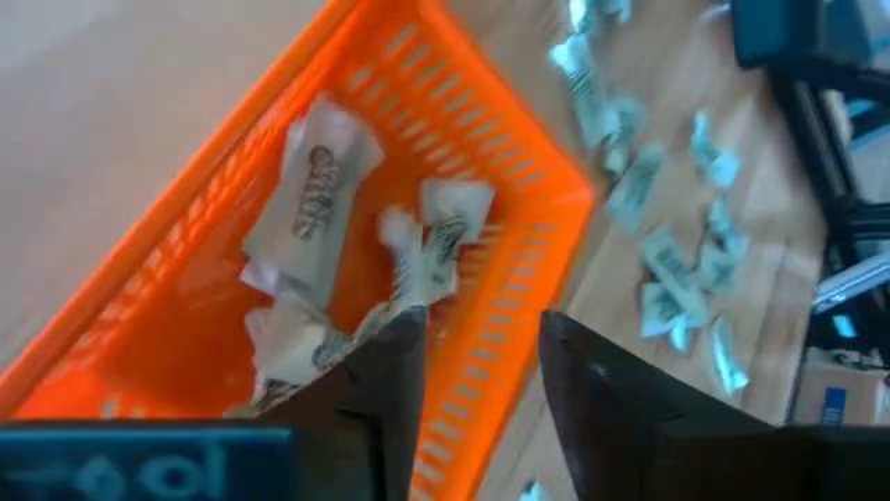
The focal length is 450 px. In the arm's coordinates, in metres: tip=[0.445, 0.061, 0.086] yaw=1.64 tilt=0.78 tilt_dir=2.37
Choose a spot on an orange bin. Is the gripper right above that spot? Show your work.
Orange bin: at (141, 354)
Spot straight below the gripper: (353, 329)
Error right in the picture ≈ -0.068 m
Error up in the picture ≈ -0.006 m
Picture right, in the arm's axes = (cos(yaw), sin(yaw)) = (cos(1.64), sin(1.64)) = (-0.069, 0.998)
Picture up, in the arm's axes = (-sin(yaw), cos(yaw)) = (-0.998, -0.069)
Move = error right × picture right + error up × picture up = -0.068 × (-0.069, 0.998) + (-0.006) × (-0.998, -0.069) = (0.011, -0.067) m
Target = tip + move = (0.445, 0.061) + (0.011, -0.067) = (0.456, -0.006) m
Length of the move = √(0.011² + (-0.067)²) = 0.068 m
Lined up (within 0.02 m)? 0.068 ≥ 0.02, so no
